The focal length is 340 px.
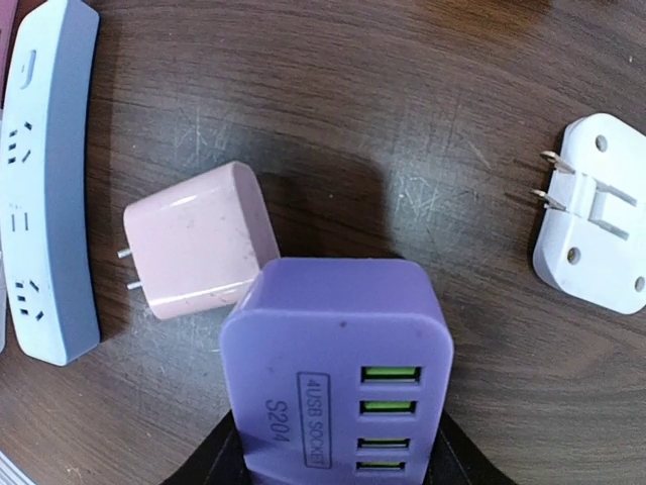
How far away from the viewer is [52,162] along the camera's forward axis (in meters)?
0.108

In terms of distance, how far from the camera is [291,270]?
0.266 feet

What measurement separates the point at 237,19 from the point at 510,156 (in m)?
0.117

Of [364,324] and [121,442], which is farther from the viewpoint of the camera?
[121,442]

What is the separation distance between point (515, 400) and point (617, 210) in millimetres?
83

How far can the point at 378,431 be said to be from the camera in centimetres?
6.7

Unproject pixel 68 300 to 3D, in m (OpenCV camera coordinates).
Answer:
(-0.112, 0.026, 0.117)

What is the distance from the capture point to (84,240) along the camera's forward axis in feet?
0.425

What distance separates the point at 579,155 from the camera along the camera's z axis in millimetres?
90

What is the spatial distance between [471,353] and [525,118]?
88 mm

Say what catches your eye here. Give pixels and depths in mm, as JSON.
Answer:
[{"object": "small pink charger", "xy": [197, 243], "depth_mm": 96}, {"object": "plug", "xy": [338, 364], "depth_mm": 64}, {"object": "white adapter", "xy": [596, 227], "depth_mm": 90}]

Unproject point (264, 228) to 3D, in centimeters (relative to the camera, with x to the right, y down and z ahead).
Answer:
(-1.9, -0.3, 10.5)

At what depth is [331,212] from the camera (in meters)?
0.118

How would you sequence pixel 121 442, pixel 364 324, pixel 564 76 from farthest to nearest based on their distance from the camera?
pixel 121 442
pixel 564 76
pixel 364 324

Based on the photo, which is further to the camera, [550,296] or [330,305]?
[550,296]

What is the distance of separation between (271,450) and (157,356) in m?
0.089

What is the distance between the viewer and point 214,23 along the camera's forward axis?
11.6 centimetres

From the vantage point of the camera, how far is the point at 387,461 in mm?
69
